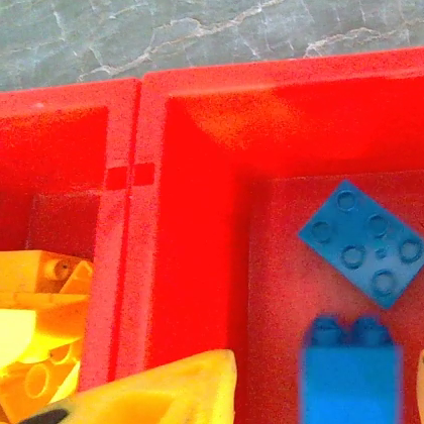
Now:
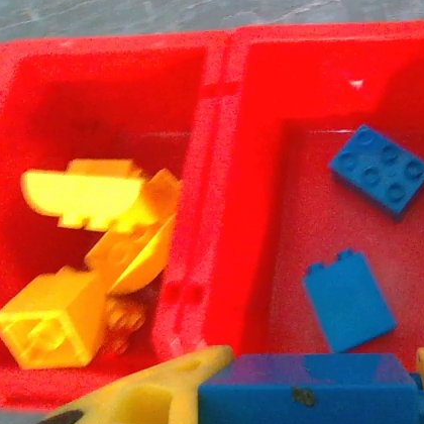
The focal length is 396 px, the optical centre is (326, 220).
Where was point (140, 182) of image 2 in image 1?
[35, 311]
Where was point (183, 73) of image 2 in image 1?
[86, 135]
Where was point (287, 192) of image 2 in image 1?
[253, 263]
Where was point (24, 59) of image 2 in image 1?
out of view
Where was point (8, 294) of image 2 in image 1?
out of view
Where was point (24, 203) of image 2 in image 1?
out of view
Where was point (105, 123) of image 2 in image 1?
[9, 189]
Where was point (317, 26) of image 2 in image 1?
[265, 64]
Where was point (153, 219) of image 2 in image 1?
[72, 340]
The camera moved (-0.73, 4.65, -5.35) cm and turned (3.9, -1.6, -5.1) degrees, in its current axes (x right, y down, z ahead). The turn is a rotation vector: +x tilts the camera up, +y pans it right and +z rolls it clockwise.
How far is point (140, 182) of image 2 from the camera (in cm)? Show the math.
Same point in image 1: (35, 311)
Lens distortion: small
With the camera's turn undone = (35, 311) rotated by (-3.9, 1.6, 5.1) degrees = (39, 312)
Parallax in y = 312 - 182 = 130 px
Pixels from centre = 312 - 220 = 92 px
Depth = (focal length * move down - pixels from centre * move ahead) / parallax = (396 * 4.65 - 92 * (-5.35)) / 130 = (1841.4 - (-492.2)) / 130 = 2333.6 / 130 = 18.0 cm
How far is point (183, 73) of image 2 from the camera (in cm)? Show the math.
Same point in image 1: (86, 135)
Lens distortion: small
With the camera's turn undone = (86, 135) rotated by (-3.9, 1.6, 5.1) degrees = (111, 144)
Parallax in x = 111 - 183 = -72 px
Pixels from centre = 111 - 326 = -215 px
Depth = (focal length * move right - pixels from centre * move ahead) / parallax = (396 * (-0.73) - (-215) * (-5.35)) / (-72) = (-289.08 - 1150.25) / (-72) = -1439.33 / (-72) = 20.0 cm
